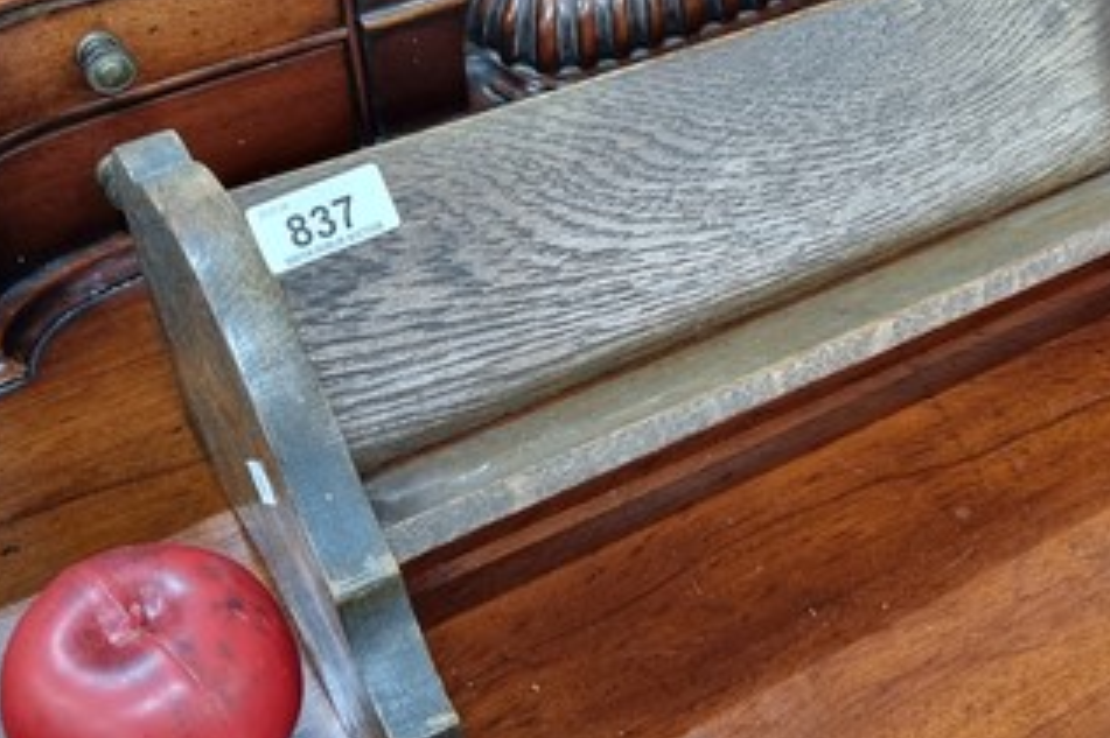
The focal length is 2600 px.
the carved end piece of bookshelf located at 292,484 depth (from camera) (meters) = 0.676
farther item, the surface at 400,50 vs the red wax apple = surface at 400,50
the surface at 642,281 camera distance (meters) = 0.774
the surface at 607,596 range from camera (meters) = 0.786
the surface at 362,187 depth value (meters) = 0.729
